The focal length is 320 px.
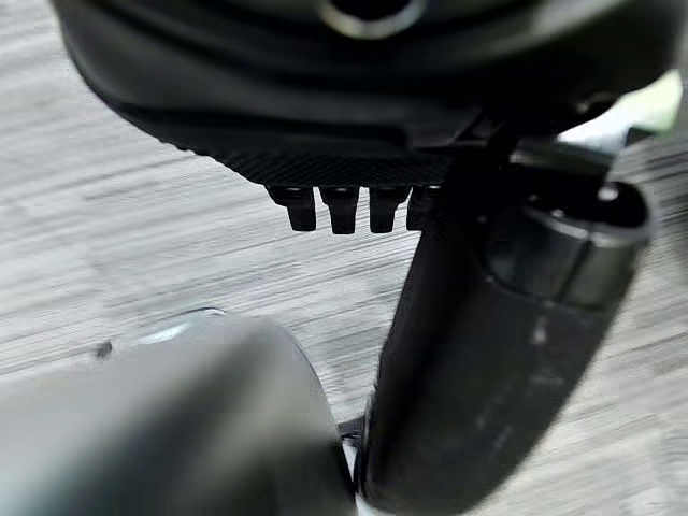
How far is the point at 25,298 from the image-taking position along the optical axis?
0.593 m

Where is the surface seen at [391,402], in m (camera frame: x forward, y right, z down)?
(0.068, 0.007, 0.027)

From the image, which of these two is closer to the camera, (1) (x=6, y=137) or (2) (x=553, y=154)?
(2) (x=553, y=154)

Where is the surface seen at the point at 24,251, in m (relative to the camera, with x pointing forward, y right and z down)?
(0.605, -0.628, -0.039)

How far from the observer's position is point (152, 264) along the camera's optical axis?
0.608 m

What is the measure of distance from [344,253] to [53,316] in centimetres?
53.9

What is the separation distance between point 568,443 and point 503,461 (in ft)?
2.336

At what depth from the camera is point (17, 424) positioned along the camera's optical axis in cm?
9.4

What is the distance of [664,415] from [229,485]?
0.840m

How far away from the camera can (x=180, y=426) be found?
0.319 feet

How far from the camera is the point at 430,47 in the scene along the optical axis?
4.0cm

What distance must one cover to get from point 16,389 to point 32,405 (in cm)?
75.0

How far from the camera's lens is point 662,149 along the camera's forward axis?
2.170ft

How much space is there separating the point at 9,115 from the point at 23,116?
0.104ft

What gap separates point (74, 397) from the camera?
0.080m

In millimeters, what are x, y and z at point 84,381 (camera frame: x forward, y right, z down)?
(88, -74, 30)

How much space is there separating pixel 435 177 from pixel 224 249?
607 mm

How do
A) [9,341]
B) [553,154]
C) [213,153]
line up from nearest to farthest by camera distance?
1. [553,154]
2. [213,153]
3. [9,341]

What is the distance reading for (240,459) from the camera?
0.089 m

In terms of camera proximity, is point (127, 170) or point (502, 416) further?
point (127, 170)

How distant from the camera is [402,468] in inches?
2.74

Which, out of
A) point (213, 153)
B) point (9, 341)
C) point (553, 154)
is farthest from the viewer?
point (9, 341)

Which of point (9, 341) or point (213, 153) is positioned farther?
point (9, 341)
